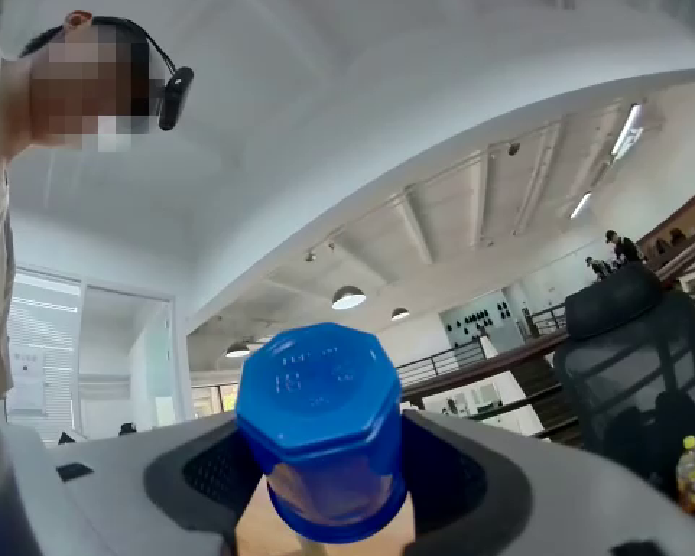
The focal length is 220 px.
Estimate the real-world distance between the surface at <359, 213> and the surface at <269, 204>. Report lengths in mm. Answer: roughly 850 millimeters
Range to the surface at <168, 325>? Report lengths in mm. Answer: roughly 1891 millimeters
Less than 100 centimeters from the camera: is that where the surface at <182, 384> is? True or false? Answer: false
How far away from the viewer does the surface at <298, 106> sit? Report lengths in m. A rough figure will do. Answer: roughly 2.08 meters
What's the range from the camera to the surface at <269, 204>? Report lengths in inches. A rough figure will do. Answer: roughly 73 inches
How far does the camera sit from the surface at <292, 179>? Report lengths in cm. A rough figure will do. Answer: roughly 180 centimeters
